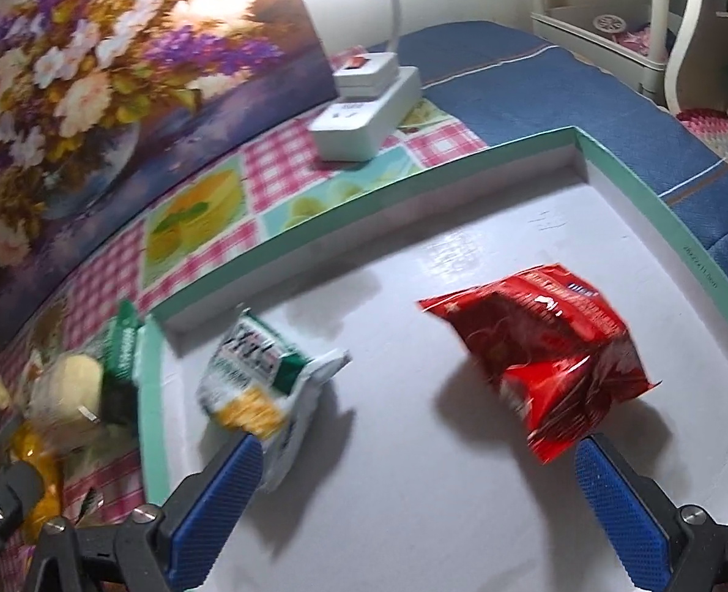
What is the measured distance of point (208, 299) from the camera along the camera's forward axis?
220 millimetres

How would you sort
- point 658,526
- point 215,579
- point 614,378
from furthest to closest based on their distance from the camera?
point 215,579 > point 614,378 > point 658,526

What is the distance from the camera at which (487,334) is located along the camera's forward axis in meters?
0.138

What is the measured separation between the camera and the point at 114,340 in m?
0.183

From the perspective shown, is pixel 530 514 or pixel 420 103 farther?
pixel 420 103

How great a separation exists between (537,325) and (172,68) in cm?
38.3

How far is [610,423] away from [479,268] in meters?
0.101

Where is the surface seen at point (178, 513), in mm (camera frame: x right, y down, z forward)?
(-44, 48, 68)

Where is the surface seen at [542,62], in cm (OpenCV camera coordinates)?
(17.0, -24.4, 29.8)

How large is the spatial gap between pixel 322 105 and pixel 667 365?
1.205 feet

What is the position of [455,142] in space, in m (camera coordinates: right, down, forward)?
(0.064, -0.114, 0.254)

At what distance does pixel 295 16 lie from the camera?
28.8 centimetres

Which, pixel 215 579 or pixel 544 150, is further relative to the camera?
pixel 544 150

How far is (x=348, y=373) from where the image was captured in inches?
7.06

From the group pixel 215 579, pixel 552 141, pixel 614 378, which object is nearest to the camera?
pixel 614 378

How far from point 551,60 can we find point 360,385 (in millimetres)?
366

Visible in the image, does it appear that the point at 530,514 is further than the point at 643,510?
Yes

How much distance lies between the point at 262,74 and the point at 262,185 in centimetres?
13.1

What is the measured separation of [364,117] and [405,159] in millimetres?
43

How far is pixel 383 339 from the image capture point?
0.183 m

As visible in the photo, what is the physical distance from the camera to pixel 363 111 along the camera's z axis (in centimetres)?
25.6

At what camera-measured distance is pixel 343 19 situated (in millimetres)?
387

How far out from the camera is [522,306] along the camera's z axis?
0.128m
